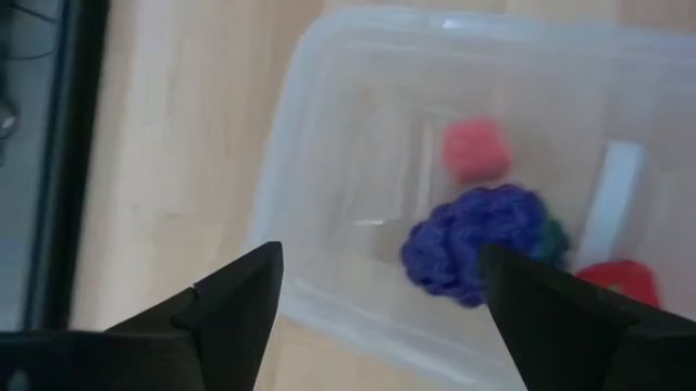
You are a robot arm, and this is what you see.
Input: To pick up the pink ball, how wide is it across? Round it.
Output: Something like 1 inch.
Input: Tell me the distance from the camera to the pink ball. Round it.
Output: I'd say 6 inches.
